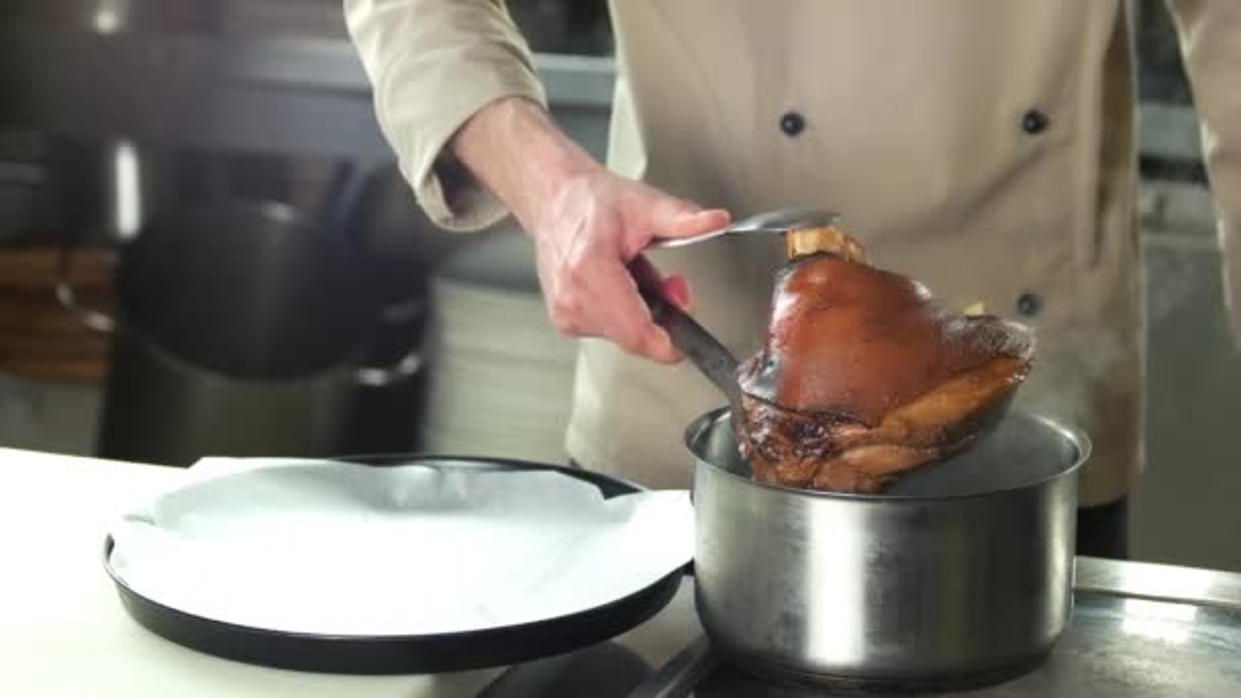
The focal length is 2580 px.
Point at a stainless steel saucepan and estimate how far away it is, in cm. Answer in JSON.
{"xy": [884, 552], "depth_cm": 125.7}
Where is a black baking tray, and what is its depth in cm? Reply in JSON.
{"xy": [407, 643], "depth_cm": 130.5}
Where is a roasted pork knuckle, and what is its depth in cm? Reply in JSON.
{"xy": [868, 372], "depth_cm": 129.0}
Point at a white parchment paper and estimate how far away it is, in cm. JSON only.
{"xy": [392, 545], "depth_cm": 147.1}
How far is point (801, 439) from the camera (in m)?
1.300
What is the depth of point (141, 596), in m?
1.359
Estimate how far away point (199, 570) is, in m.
1.415
